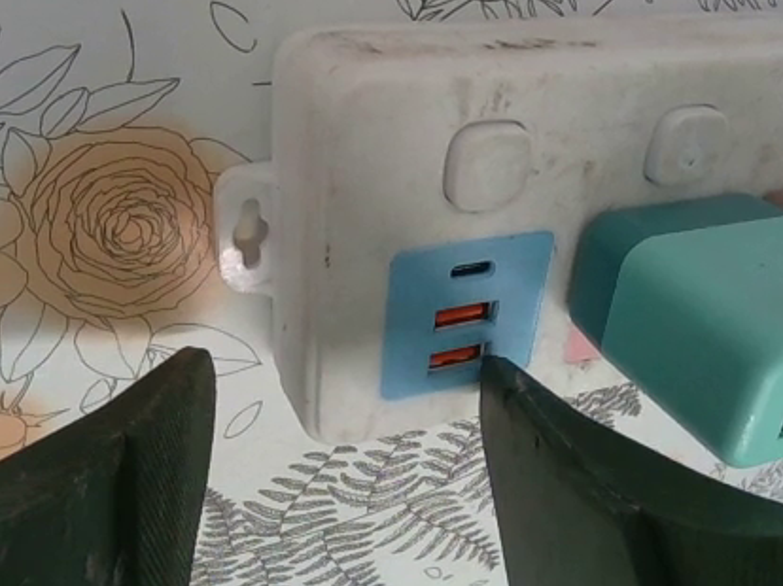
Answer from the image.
> Reading the scene left to right like a line of text, which comes first, the socket strip or the teal plug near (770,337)?
(A) the teal plug
(B) the socket strip
B
> Cropping steadily from the right border, which object starts losing pixels first: the socket strip or the teal plug?
(A) the socket strip
(B) the teal plug
B
> Cropping in from just one edge, from which edge, top or bottom, would the teal plug survive longer than the socket strip?
(A) bottom
(B) top
B
